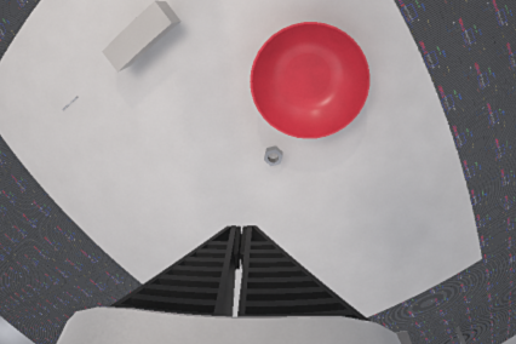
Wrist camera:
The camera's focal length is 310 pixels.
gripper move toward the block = Left: 6.0 inches; up: 2.3 inches; forward: 11.6 inches
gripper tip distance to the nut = 14.2 inches
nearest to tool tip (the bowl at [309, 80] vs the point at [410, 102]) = The bowl
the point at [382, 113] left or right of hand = Right
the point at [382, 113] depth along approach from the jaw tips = 13.1 inches
